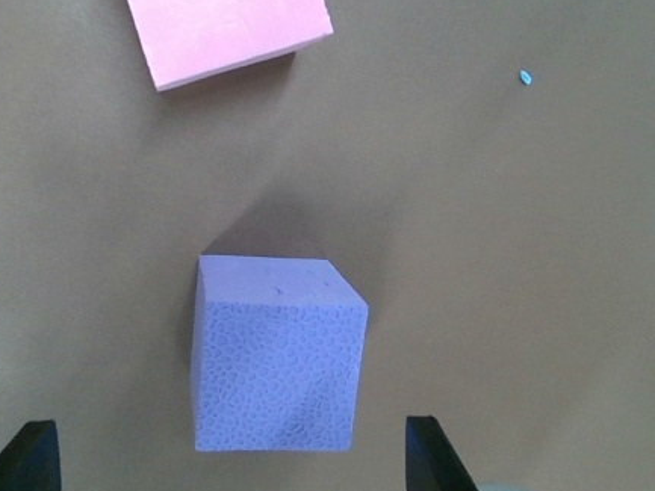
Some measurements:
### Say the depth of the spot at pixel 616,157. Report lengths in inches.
11.7 inches.

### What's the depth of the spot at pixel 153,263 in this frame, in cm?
25.4 centimeters.

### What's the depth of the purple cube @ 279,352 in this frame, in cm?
21.7 centimeters.

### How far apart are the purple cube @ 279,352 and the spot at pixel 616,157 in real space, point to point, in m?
0.196 meters.

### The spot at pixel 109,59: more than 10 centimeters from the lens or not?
Yes.

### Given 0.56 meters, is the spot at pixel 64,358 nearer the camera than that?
Yes.

